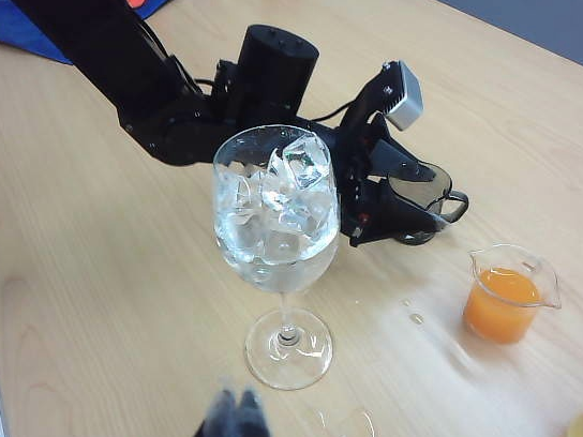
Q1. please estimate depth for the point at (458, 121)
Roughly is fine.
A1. 618 mm

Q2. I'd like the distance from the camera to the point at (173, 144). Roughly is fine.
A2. 373 mm

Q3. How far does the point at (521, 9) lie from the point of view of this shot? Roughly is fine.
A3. 1791 mm

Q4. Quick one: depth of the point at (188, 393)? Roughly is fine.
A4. 384 mm

